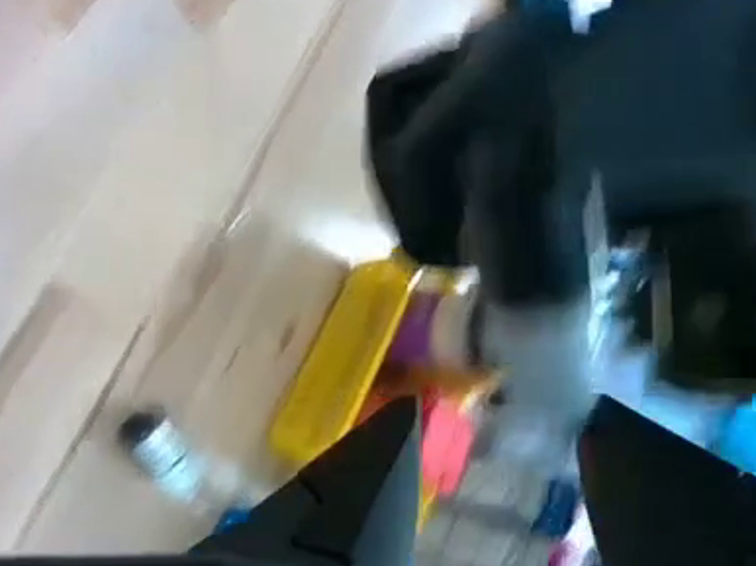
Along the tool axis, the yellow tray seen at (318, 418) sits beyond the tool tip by 20 cm.
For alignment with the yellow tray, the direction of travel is left.
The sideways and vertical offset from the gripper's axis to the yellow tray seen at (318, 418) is 8 cm to the left and 11 cm down.
